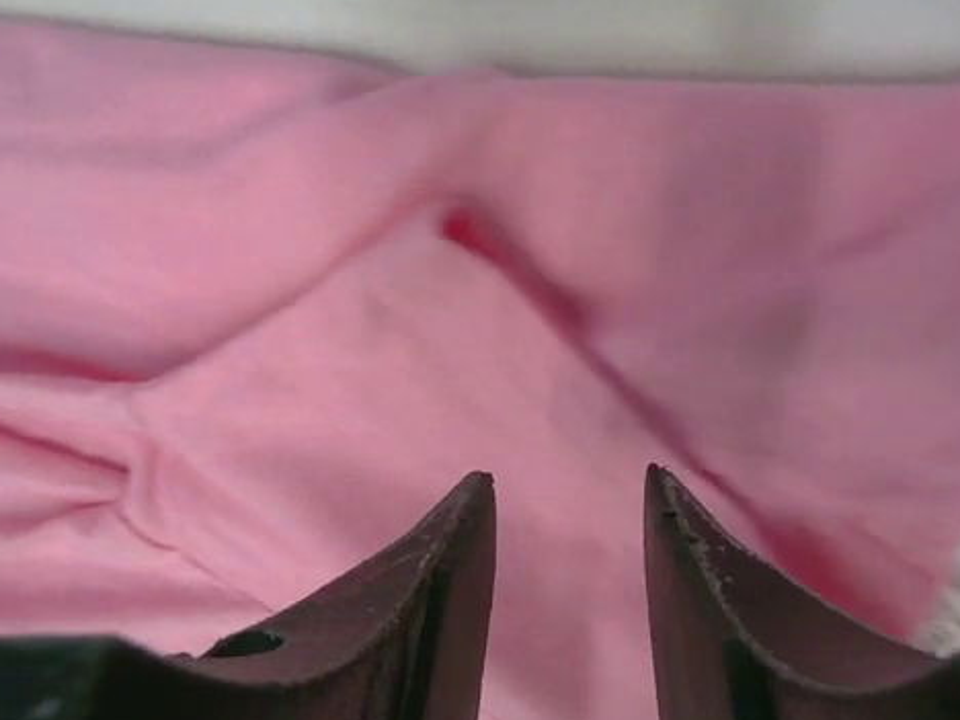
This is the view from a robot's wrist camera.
Q: Point to the pink cloth.
A: (x=612, y=351)
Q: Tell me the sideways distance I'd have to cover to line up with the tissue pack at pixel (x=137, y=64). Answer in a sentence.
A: There isn't a tissue pack in this view.
